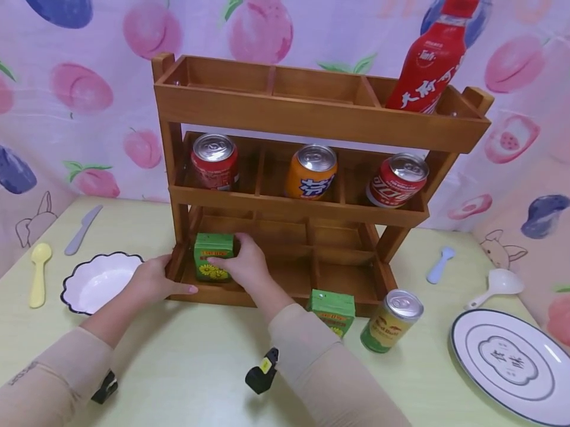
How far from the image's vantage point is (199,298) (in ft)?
1.702

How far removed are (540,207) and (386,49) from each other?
443mm

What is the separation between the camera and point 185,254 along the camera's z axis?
1.924 ft

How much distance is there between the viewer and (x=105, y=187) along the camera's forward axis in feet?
2.347

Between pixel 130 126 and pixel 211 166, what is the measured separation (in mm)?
328

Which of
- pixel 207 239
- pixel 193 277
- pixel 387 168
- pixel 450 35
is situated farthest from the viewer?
pixel 193 277

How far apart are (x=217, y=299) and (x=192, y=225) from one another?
0.204 metres

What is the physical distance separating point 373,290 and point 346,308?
0.170 meters

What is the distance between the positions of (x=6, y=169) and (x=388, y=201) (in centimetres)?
63.2

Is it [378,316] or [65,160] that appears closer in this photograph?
[378,316]

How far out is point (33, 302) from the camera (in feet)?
1.610

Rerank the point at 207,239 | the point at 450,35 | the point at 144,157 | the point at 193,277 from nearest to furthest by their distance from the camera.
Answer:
1. the point at 450,35
2. the point at 207,239
3. the point at 193,277
4. the point at 144,157

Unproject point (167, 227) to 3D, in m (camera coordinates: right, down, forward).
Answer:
(-0.279, 0.038, 0.710)

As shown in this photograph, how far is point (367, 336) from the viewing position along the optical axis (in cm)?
51.2

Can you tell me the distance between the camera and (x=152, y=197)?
2.460 feet

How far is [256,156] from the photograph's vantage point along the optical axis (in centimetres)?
50.3

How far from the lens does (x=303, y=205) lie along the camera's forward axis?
0.462m

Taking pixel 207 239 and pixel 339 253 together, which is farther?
pixel 339 253

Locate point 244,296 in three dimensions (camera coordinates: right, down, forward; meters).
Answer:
(-0.068, 0.153, 0.505)

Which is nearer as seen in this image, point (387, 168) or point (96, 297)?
point (387, 168)

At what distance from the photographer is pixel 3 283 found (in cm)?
51.7

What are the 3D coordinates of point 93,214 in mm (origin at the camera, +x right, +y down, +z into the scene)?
(-450, 2, 692)

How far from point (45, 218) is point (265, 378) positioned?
1.918 ft
